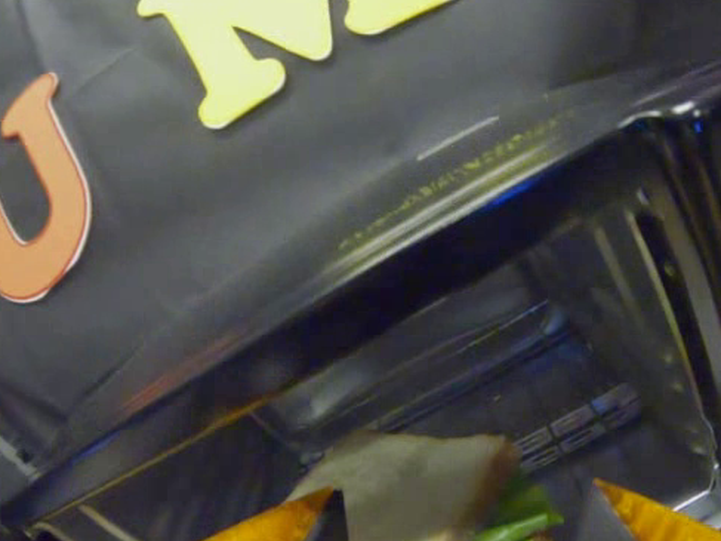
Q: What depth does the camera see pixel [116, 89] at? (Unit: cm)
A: 51.6 cm
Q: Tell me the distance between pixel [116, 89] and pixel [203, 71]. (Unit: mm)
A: 131 mm
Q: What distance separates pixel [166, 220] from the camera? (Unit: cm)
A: 54.7 cm
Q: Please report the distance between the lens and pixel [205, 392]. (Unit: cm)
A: 9.8 cm
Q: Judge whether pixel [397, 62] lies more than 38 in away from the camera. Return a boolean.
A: false
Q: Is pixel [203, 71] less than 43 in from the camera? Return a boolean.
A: true
